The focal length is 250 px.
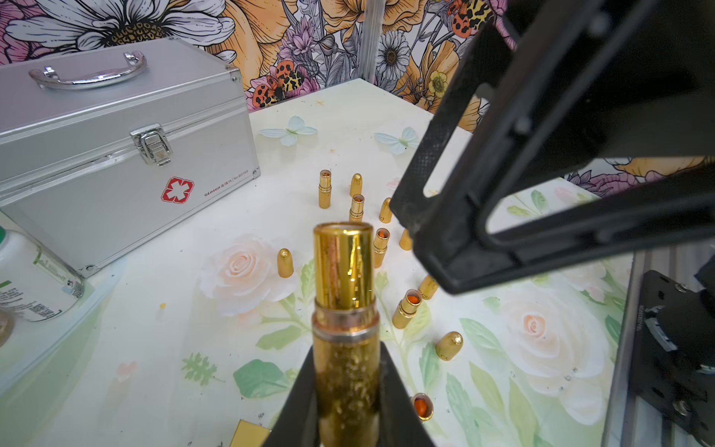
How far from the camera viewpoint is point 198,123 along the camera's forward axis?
313 mm

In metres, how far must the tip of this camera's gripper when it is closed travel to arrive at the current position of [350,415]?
0.03

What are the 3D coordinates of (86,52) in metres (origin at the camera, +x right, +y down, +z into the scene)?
(-0.312, -0.181, 0.296)

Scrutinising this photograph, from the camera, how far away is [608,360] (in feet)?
0.96

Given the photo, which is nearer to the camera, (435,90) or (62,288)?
(62,288)

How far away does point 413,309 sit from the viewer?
254mm

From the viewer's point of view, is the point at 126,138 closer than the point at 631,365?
Yes

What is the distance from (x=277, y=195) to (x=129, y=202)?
0.18 m

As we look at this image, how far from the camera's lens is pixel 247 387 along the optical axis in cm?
24.2

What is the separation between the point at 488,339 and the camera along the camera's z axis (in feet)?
0.96

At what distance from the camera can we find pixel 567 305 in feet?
1.09

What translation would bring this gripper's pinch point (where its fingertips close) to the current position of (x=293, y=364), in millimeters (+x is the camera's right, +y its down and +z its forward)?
(-59, 92, 163)

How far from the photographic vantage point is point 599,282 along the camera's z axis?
361 mm

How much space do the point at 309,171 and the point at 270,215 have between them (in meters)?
0.12

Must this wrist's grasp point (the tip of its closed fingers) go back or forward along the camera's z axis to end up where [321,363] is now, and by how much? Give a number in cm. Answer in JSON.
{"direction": "back", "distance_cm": 2.6}

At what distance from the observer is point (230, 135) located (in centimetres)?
35.7

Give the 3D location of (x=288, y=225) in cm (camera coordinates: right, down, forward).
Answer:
(-9.3, 1.4, 37.6)

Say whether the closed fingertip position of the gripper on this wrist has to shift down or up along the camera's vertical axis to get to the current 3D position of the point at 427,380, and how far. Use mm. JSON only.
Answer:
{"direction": "down", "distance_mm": 109}

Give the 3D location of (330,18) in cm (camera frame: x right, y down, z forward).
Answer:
(-4.9, -47.1, 64.1)

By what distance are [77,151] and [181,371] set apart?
0.721ft

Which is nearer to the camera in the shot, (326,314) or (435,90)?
(326,314)

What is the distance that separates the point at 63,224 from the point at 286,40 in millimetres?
539

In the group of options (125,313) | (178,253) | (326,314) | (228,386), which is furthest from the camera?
(178,253)

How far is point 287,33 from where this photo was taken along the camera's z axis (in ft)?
1.91

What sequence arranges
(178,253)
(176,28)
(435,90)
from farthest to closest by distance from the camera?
(435,90)
(176,28)
(178,253)

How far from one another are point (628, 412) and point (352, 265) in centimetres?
39.0

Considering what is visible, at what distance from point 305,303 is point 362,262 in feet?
0.85
